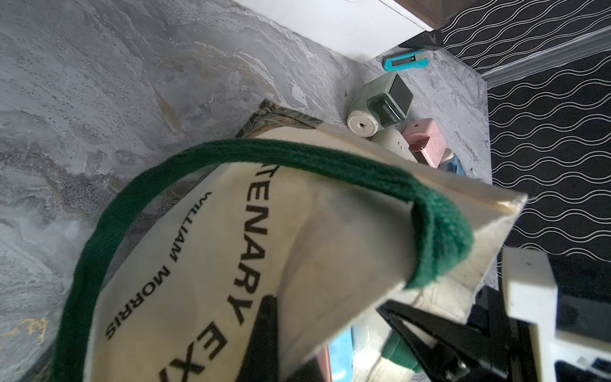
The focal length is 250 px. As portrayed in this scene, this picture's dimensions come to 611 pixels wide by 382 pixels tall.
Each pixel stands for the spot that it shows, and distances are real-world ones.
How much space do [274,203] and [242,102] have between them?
230mm

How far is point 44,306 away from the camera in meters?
0.194

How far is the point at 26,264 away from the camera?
7.37 inches

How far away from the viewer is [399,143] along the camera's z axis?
0.412 m

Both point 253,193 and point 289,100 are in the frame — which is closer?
point 253,193

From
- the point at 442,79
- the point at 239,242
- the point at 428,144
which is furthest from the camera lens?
the point at 442,79

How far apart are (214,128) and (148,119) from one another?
69 mm

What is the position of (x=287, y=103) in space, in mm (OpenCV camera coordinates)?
(-27, -118, 344)

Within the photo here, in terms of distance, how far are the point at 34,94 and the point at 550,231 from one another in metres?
0.981

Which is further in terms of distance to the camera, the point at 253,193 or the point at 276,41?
the point at 276,41

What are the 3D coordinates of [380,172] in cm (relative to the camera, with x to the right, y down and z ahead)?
(2.7, -0.7, 9.2)

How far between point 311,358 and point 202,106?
274 mm

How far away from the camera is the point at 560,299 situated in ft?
0.557

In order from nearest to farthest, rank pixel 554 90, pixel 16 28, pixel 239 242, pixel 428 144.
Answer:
1. pixel 239 242
2. pixel 16 28
3. pixel 428 144
4. pixel 554 90

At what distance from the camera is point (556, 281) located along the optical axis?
0.175 m

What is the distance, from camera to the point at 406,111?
0.361 metres

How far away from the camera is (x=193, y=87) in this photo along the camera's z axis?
268mm

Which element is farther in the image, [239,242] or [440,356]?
[440,356]

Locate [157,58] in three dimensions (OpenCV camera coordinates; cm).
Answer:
(-16.3, -13.6, 24.6)

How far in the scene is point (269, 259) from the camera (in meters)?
0.103

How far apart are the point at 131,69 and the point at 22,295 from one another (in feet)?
0.691

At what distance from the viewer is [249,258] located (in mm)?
107

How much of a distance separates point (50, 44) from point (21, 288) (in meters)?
0.200
